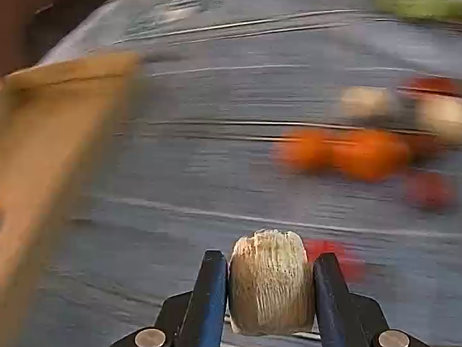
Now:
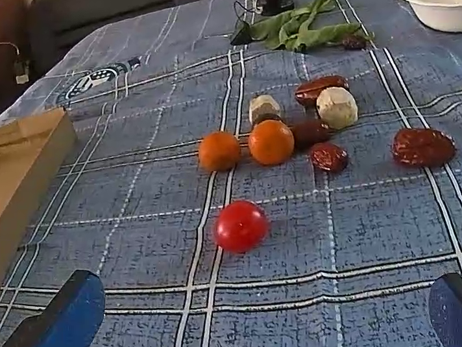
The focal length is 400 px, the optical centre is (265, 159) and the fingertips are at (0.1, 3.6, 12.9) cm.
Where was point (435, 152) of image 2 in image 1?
out of view
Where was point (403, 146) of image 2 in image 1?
out of view
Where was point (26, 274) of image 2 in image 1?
[79, 257]
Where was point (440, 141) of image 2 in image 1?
out of view
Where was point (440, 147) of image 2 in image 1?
out of view
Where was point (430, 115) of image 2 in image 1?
out of view
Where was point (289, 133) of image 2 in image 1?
[388, 146]
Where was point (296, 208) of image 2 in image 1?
[381, 250]
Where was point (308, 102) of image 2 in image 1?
[410, 101]
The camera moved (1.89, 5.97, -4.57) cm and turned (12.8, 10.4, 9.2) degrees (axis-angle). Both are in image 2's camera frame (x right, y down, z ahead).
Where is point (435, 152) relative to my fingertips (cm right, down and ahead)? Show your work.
In image 1: out of view, so can't triangulate
Estimated depth ≈ 25.1 cm
Right of the camera ≈ 11.4 cm
Down from the camera ≈ -0.5 cm
Offset = (right, down, depth) − fingertips = (11.4, -0.5, 25.1) − (0.1, 3.6, 12.9) = (11.3, -4.1, 12.2) cm
Between the fingers? no
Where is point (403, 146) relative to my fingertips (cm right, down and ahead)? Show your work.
In image 1: out of view, so can't triangulate
Estimated depth ≈ 25.7 cm
Right of the camera ≈ 9.2 cm
Down from the camera ≈ -0.9 cm
Offset = (right, down, depth) − fingertips = (9.2, -0.9, 25.7) − (0.1, 3.6, 12.9) = (9.1, -4.5, 12.8) cm
Between the fingers? no
